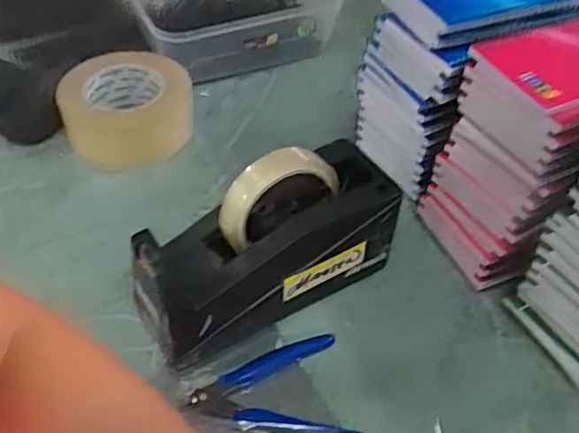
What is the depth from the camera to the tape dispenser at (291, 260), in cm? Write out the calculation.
Edge pixels: (137, 310), (390, 178)
Physical size across the view ≈ 21.5 cm
Apparent size = √((390 − 137)² + (310 − 178)²) = 285 px
Focal length ≈ 610 px
Distance from the camera = focal length × physical size ÷ apparent size = 610 × 21.5 ÷ 285 = 46.0 cm
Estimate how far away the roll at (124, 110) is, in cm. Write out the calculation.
Edge pixels: (55, 104), (193, 104)
Physical size across the view ≈ 14.3 cm
Apparent size = 193 − 55 = 138 px
Distance from the camera = focal length × physical size ÷ apparent size = 610 × 14.3 ÷ 138 = 63.2 cm
